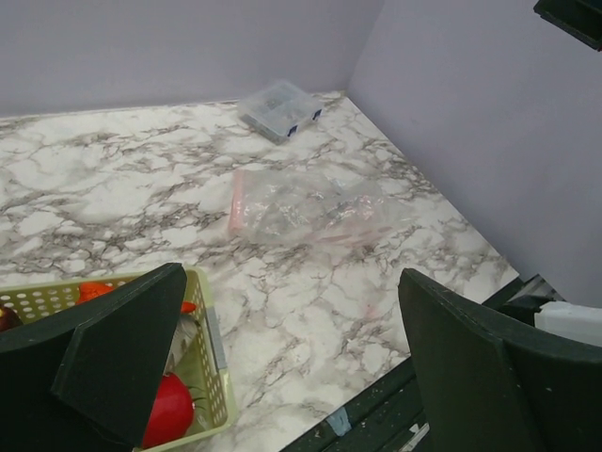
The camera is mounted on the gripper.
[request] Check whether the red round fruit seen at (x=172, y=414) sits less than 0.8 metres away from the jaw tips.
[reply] yes
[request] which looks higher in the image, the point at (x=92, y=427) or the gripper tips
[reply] the gripper tips
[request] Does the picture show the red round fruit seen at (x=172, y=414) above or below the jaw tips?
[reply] below
